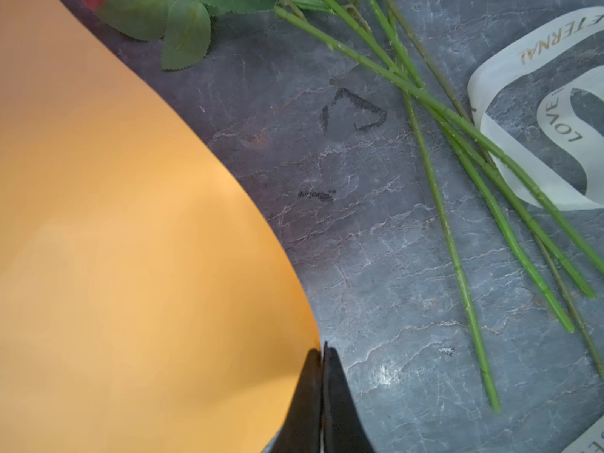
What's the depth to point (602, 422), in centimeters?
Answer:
About 16.7 cm
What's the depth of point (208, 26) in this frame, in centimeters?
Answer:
About 18.9 cm
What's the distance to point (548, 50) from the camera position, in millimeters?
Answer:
About 170 mm
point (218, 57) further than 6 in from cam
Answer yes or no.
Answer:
Yes
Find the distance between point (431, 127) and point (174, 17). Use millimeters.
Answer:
About 207 mm
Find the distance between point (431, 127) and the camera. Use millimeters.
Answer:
About 182 mm
